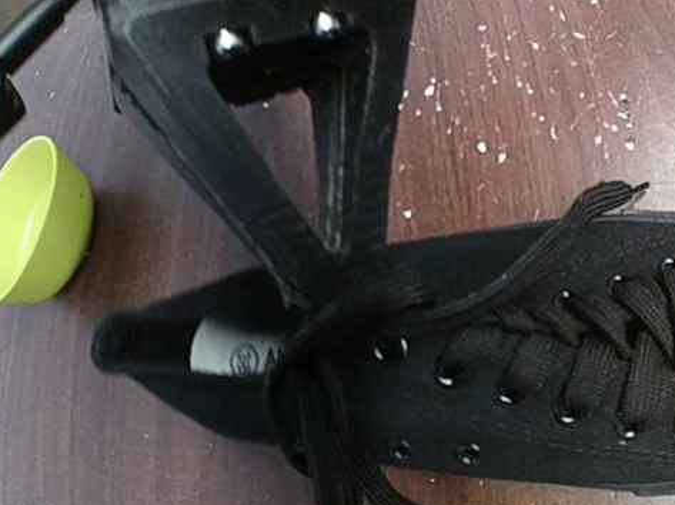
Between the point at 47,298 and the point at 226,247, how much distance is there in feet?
0.46

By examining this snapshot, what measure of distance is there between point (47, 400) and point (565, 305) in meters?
0.30

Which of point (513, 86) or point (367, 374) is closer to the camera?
point (367, 374)

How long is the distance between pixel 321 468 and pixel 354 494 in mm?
11

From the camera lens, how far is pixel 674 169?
0.15 m

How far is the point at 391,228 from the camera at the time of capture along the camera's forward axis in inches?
7.73

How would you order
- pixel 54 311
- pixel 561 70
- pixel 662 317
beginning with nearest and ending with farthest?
pixel 662 317
pixel 561 70
pixel 54 311

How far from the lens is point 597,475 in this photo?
0.10 m

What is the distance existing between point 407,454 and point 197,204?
0.18 m

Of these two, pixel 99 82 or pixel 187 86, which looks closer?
pixel 187 86

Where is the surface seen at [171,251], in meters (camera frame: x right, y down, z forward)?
(-0.089, -0.001, 0.249)

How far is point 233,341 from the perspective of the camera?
136 mm

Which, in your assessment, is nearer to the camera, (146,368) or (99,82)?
(146,368)

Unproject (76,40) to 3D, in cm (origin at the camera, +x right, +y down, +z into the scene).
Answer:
(-27.1, -22.5, 42.1)

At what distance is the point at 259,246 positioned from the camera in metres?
0.10

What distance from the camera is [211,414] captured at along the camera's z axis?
0.469ft

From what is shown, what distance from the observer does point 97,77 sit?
360mm

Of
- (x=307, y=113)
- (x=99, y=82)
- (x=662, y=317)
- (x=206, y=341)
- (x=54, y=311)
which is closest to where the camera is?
(x=662, y=317)

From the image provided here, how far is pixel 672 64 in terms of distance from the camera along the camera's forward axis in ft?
0.53

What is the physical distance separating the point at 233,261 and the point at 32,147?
181 mm

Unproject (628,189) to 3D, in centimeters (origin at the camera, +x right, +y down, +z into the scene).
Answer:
(10.8, -2.5, 15.6)

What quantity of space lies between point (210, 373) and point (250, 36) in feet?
0.31

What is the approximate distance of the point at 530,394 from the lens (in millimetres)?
108
